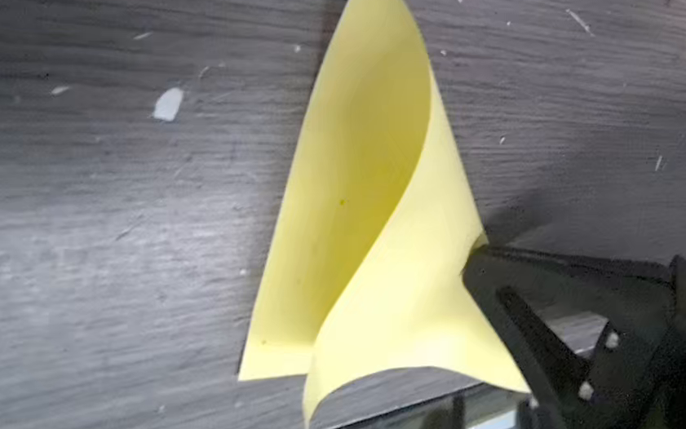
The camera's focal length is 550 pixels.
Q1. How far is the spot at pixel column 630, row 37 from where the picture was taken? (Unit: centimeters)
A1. Estimated at 22.6 centimeters.

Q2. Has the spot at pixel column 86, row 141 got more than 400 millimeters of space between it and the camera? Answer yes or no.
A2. No.

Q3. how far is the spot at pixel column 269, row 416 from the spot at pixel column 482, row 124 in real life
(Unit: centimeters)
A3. Estimated: 12.4 centimeters.

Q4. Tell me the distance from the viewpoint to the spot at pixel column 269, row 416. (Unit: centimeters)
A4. Looks like 21.2 centimeters.

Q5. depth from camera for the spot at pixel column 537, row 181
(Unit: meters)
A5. About 0.229 meters from the camera.

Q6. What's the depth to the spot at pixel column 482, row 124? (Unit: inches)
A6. It's 8.2 inches away.

